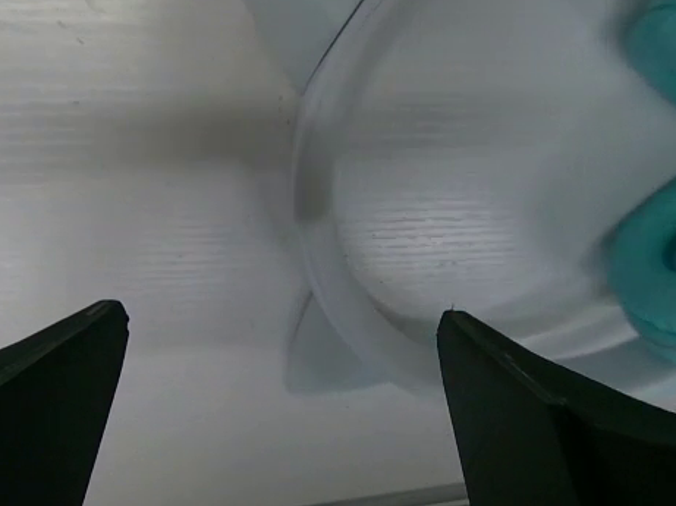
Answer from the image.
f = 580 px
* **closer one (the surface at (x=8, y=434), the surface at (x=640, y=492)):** The surface at (x=640, y=492)
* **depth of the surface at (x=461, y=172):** 21.4 cm
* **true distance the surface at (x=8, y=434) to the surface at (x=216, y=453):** 16.3 cm
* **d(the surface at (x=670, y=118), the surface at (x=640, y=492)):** 20.2 cm
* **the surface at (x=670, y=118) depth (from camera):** 22.5 cm
